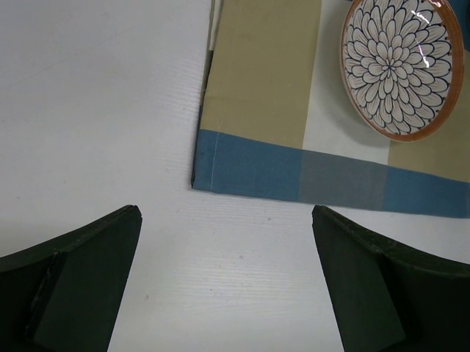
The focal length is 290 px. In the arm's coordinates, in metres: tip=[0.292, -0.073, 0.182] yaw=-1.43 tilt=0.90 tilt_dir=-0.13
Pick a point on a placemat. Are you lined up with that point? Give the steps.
Placemat: at (283, 136)
Where the gripper would land if lowered straight down: (181, 190)
Error right in the image ≈ 0.121 m
Error up in the image ≈ 0.063 m
Image right, in the arm's axes = (cos(yaw), sin(yaw)) = (cos(-1.43), sin(-1.43)) = (0.140, -0.990)
Image up, in the arm's axes = (-sin(yaw), cos(yaw)) = (0.990, 0.140)
Move = error right × image right + error up × image up = 0.121 × (0.140, -0.990) + 0.063 × (0.990, 0.140) = (0.079, -0.111) m
Target = tip + move = (0.292, -0.073) + (0.079, -0.111) = (0.371, -0.184) m
Length of the move = √(0.079² + (-0.111)²) = 0.136 m
Lined up (within 0.02 m)? 0.136 ≥ 0.02, so no
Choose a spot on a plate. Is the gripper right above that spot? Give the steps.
Plate: at (402, 45)
Where the gripper would land if lowered straight down: (181, 190)
Error right in the image ≈ 0.300 m
Error up in the image ≈ 0.191 m
Image right, in the arm's axes = (cos(yaw), sin(yaw)) = (cos(-1.43), sin(-1.43)) = (0.140, -0.990)
Image up, in the arm's axes = (-sin(yaw), cos(yaw)) = (0.990, 0.140)
Move = error right × image right + error up × image up = 0.300 × (0.140, -0.990) + 0.191 × (0.990, 0.140) = (0.231, -0.270) m
Target = tip + move = (0.292, -0.073) + (0.231, -0.270) = (0.523, -0.343) m
Length of the move = √(0.231² + (-0.270)²) = 0.355 m
Lined up (within 0.02 m)? 0.355 ≥ 0.02, so no
